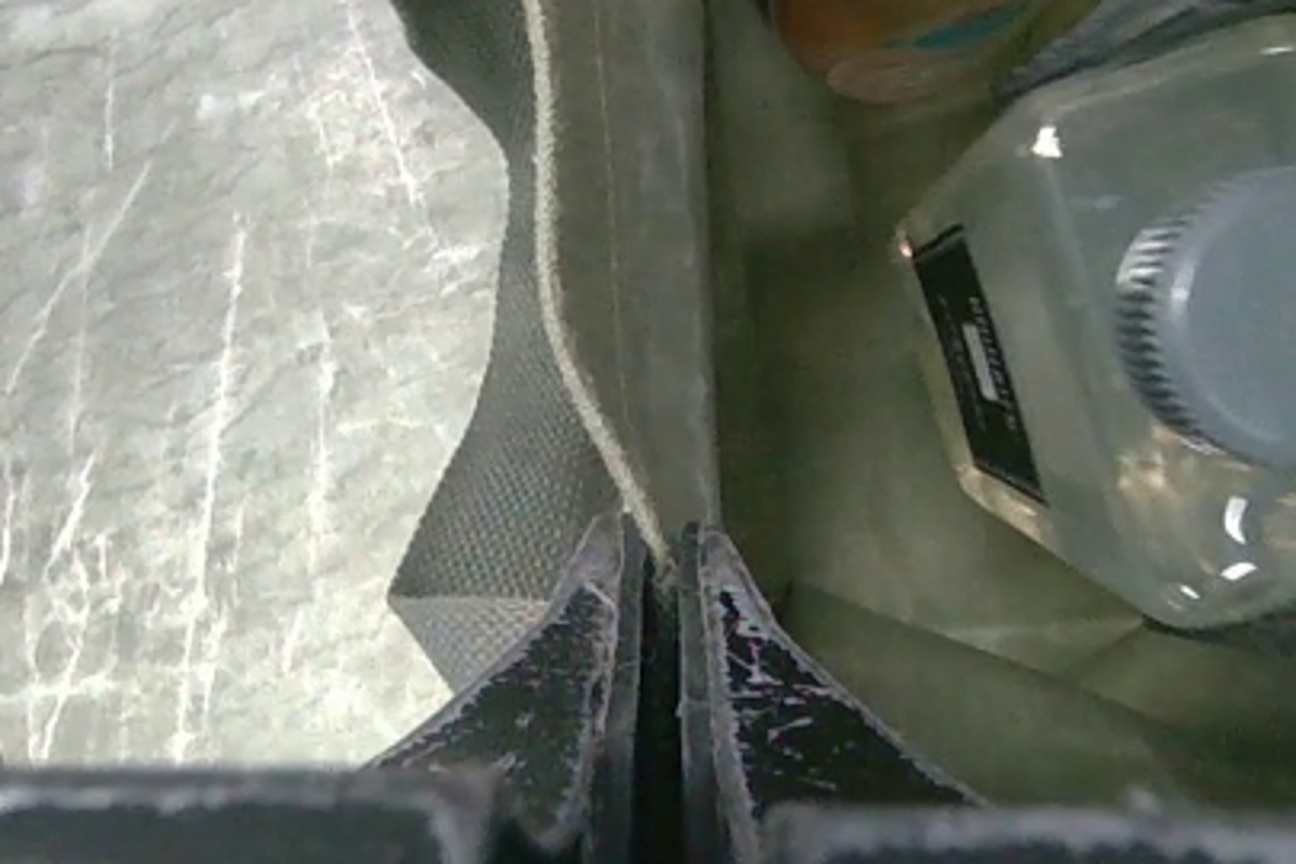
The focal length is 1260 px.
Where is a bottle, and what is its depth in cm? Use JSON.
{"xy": [1204, 334], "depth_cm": 14.3}
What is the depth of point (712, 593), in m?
0.12
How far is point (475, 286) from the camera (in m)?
0.42
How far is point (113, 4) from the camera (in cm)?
42.7
